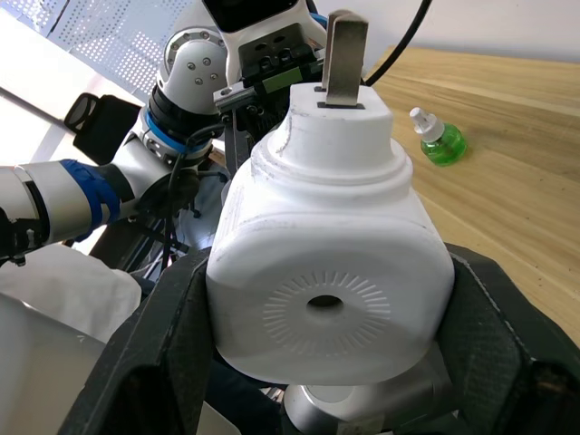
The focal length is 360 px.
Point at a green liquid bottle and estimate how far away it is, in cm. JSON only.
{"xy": [444, 144], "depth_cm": 40.4}
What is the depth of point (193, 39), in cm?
24.0
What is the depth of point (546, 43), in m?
0.38
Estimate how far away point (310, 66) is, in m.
0.17
